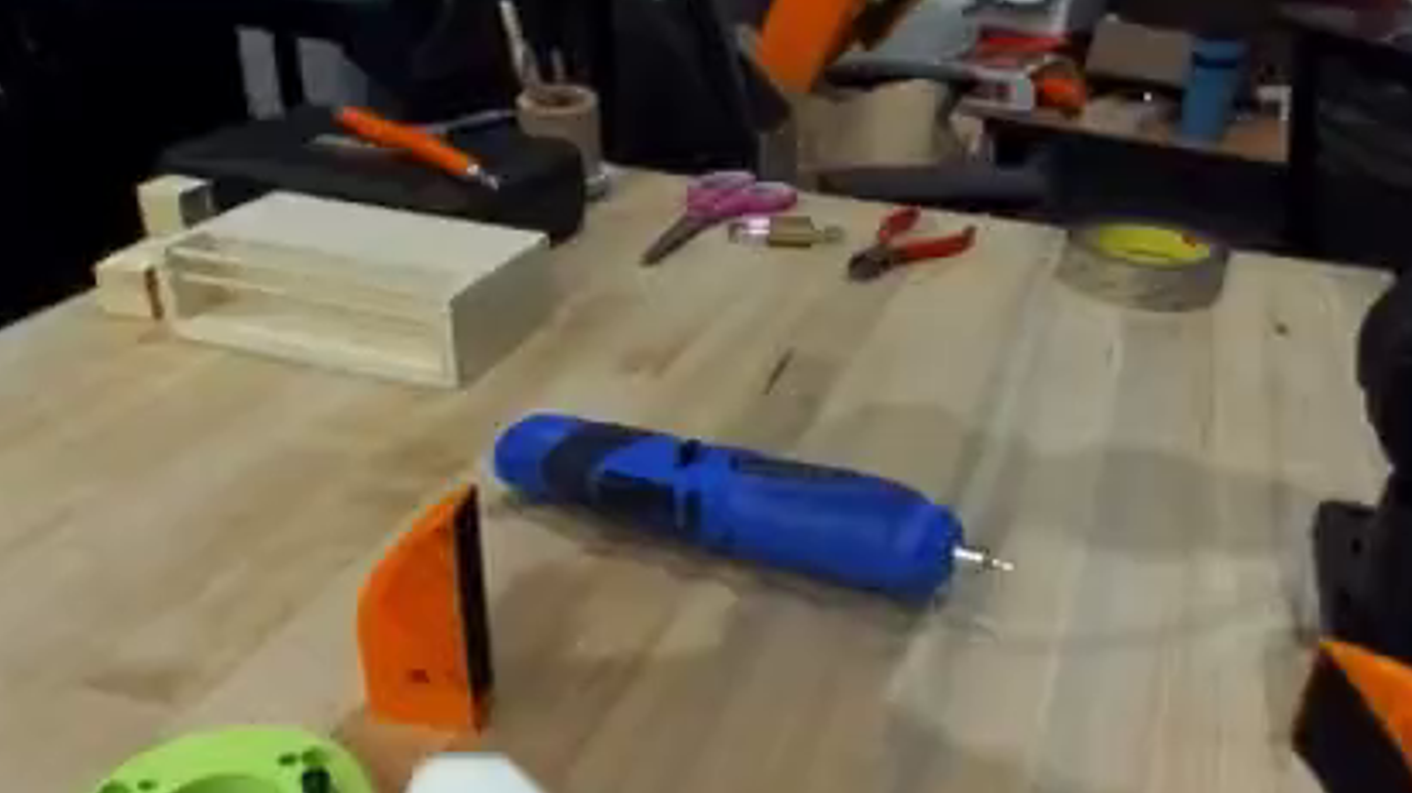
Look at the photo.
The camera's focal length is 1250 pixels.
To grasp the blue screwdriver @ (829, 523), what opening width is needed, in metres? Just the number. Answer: 0.042
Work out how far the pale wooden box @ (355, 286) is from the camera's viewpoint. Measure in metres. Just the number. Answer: 0.657
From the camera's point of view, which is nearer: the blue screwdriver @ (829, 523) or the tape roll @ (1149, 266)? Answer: blue screwdriver
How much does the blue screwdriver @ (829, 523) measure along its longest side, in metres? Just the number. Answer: 0.225
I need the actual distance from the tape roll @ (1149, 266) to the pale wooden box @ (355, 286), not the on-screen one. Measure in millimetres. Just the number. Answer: 481
